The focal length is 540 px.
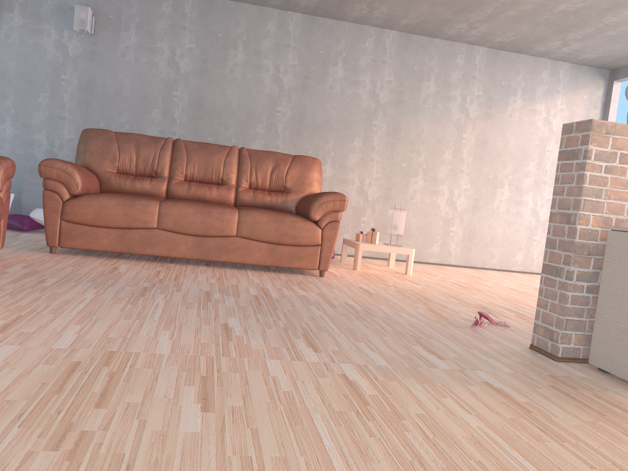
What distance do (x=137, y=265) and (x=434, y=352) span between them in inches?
86.9

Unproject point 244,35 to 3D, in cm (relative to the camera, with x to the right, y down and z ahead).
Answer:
(-71, -203, 554)

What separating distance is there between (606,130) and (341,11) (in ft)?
12.2

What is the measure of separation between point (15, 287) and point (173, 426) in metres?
1.70

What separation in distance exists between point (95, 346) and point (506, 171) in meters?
5.39

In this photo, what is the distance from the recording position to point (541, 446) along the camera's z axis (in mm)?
1444

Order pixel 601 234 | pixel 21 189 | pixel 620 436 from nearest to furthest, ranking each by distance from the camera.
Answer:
pixel 620 436
pixel 601 234
pixel 21 189

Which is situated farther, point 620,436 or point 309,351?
point 309,351

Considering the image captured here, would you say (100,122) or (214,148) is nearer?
(214,148)

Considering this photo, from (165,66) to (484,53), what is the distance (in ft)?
11.3

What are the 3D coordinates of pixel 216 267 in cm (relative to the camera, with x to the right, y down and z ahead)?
(-71, 24, 400)

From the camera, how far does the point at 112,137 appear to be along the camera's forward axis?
14.7 ft

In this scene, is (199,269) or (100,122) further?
(100,122)

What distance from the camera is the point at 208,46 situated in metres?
5.48

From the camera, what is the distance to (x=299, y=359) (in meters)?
1.98

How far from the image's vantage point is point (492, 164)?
20.3 feet

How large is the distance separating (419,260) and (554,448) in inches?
186

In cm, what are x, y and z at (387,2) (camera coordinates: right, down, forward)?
(68, -216, 504)

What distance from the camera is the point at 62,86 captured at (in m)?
5.26

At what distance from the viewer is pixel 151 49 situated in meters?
5.38

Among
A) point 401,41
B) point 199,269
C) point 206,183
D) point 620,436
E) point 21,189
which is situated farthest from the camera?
point 401,41

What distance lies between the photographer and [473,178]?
6.15m

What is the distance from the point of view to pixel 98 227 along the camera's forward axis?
3794 millimetres
